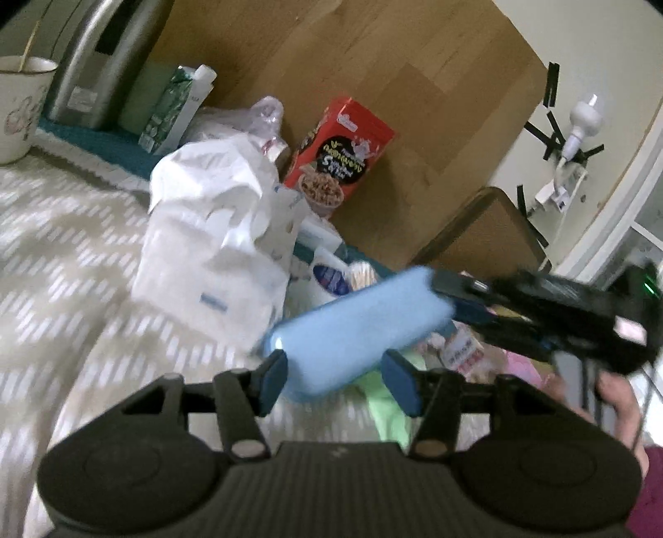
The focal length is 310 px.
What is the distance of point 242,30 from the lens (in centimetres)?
32.7

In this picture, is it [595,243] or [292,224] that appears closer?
[292,224]

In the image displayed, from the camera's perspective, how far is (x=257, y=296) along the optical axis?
166 mm

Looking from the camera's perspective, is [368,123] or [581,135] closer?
[368,123]

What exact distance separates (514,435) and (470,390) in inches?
1.18

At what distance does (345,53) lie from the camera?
37.5 cm

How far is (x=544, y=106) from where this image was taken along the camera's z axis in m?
0.454

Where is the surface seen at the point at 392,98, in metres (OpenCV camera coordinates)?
(0.085, -0.299, 0.426)

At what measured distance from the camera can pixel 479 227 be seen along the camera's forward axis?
1.883 feet

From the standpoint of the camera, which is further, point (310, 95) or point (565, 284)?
point (310, 95)

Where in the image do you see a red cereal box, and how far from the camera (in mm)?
(340,153), 369 mm

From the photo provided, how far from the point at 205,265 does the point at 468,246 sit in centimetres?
56.1

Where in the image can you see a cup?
(21,108)

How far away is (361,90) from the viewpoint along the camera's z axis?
41.4 centimetres

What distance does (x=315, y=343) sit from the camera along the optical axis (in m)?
0.157

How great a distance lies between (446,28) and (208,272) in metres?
0.525

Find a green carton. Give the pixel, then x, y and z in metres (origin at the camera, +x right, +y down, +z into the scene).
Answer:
(174, 108), at (-0.201, -0.214, 0.291)

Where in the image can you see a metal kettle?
(100, 62)

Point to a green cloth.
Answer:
(390, 410)

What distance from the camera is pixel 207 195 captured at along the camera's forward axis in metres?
0.147

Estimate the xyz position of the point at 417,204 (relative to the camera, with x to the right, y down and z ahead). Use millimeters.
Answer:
(143, -146, 542)

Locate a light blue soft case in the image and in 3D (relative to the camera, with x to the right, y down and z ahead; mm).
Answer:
(356, 327), at (9, 24, 167)

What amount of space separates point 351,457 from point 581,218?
90.2cm
